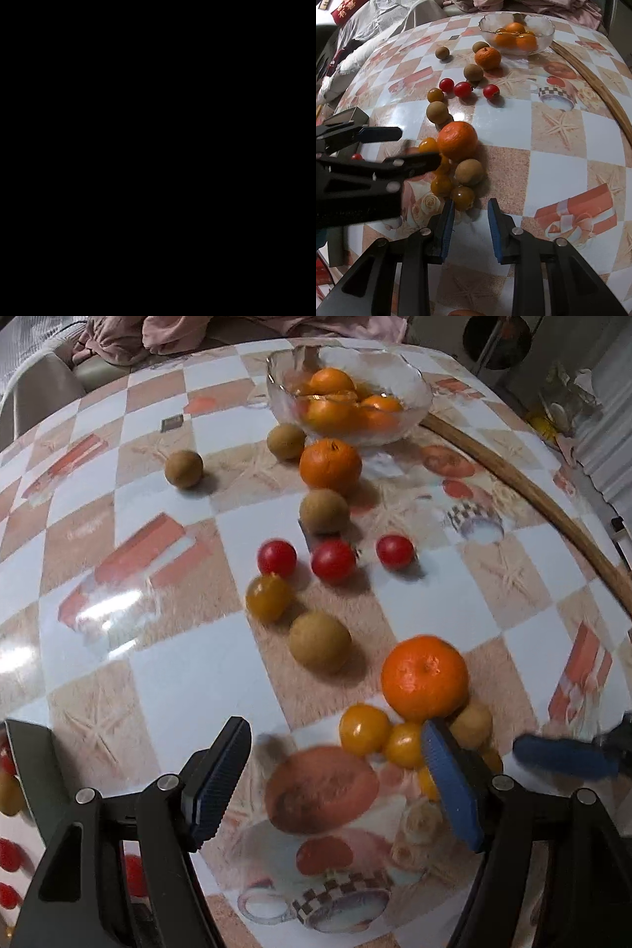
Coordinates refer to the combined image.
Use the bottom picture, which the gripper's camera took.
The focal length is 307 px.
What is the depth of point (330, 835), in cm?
12.2
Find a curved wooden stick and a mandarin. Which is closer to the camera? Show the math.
Curved wooden stick: pixel (546, 511), depth ≈ 20.2 cm
Mandarin: pixel (425, 676), depth ≈ 12.0 cm
Compare the depths: 12.0 < 20.2
Closer to the camera: mandarin
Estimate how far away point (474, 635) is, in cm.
16.3
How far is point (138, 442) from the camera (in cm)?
17.1
